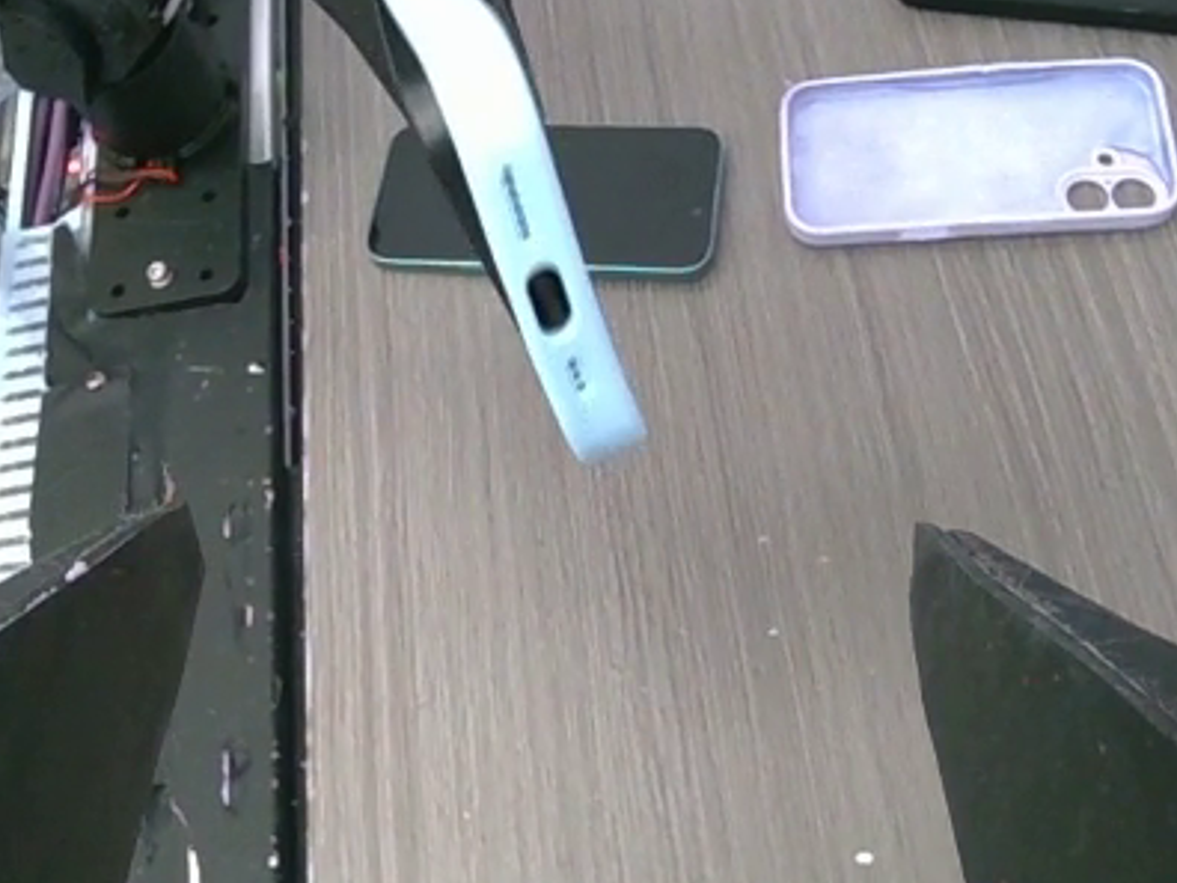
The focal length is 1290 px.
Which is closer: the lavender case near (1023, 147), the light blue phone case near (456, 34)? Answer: light blue phone case
